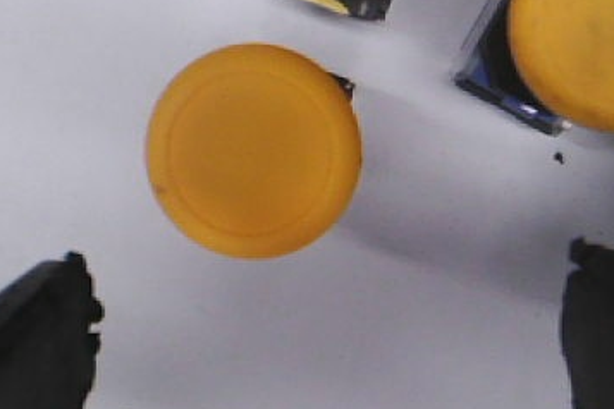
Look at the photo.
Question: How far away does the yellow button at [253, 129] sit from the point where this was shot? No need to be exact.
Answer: about 6 in

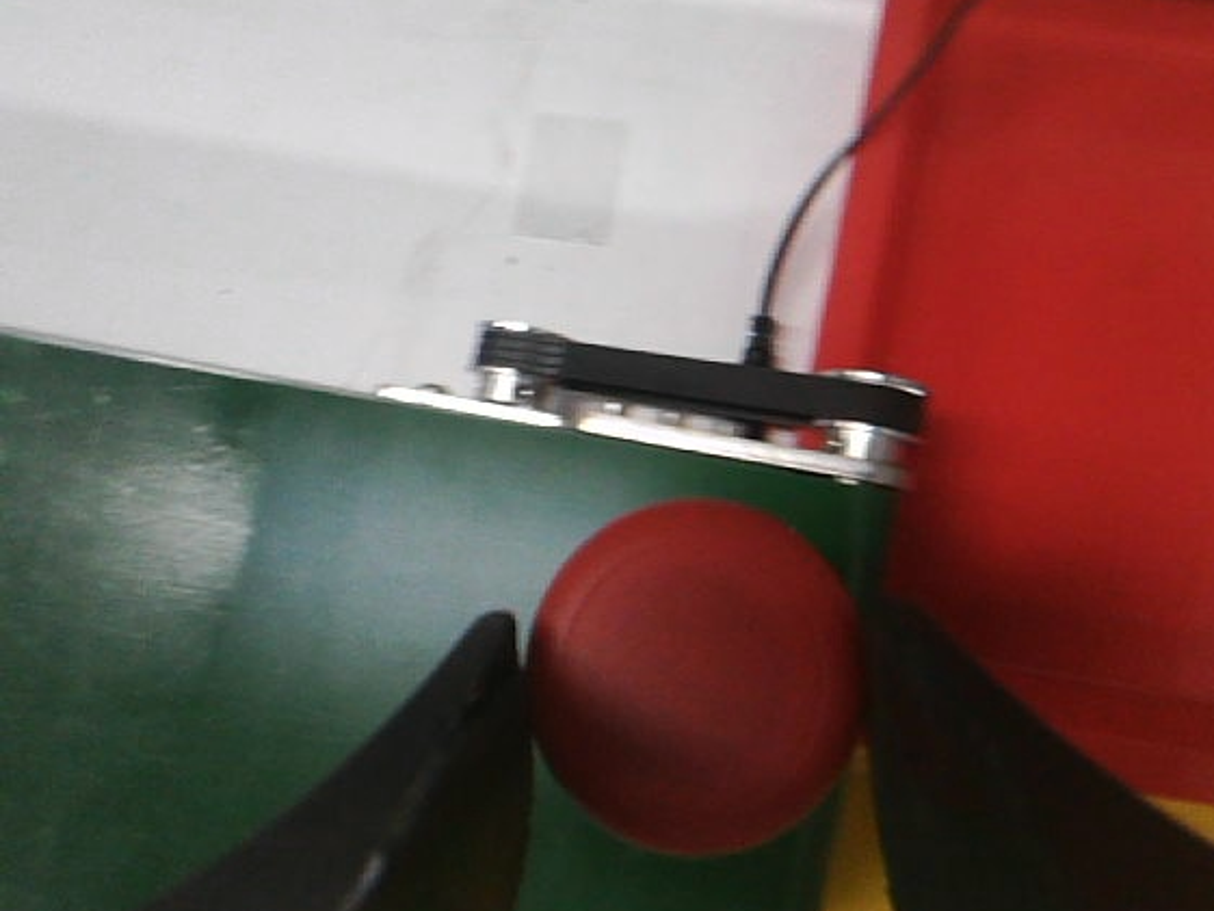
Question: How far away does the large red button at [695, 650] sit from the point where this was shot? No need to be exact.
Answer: about 4 in

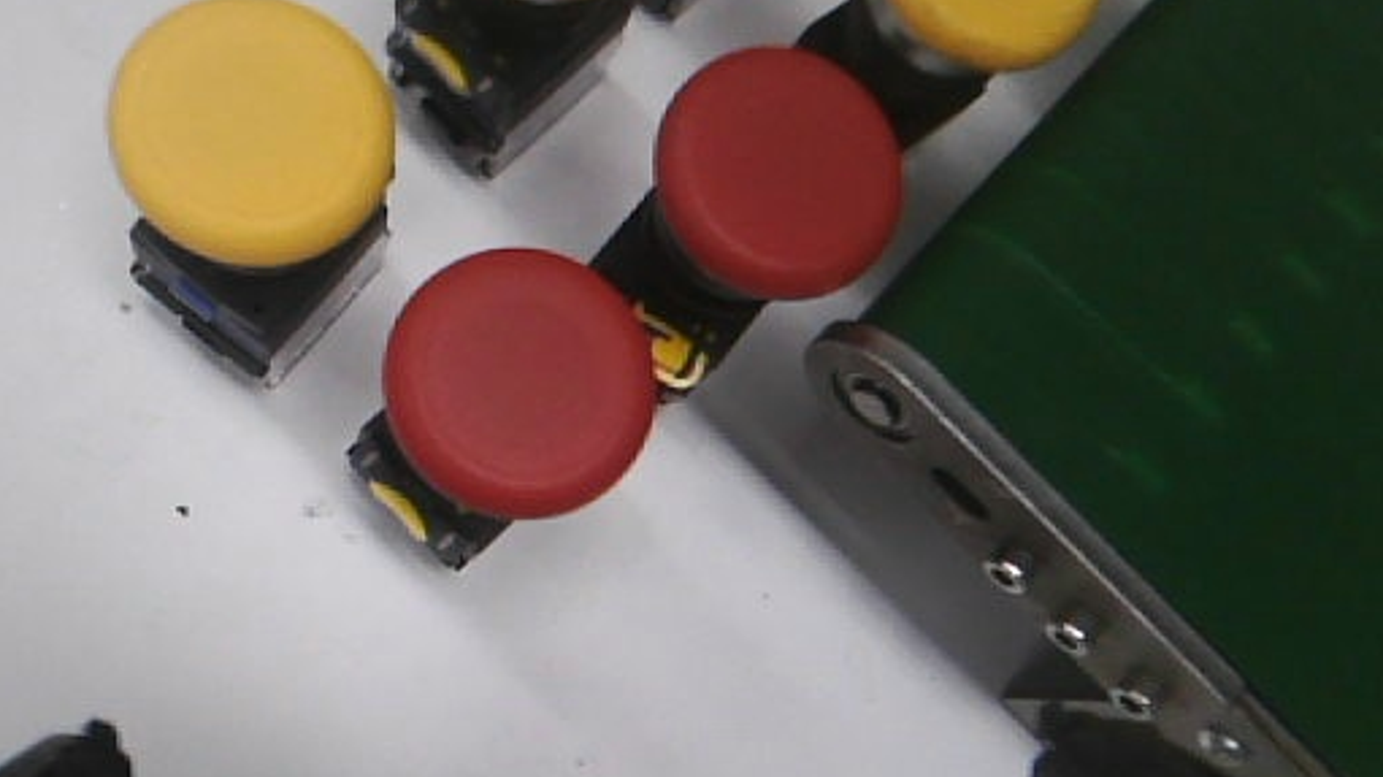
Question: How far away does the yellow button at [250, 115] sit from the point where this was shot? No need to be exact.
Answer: about 7 in

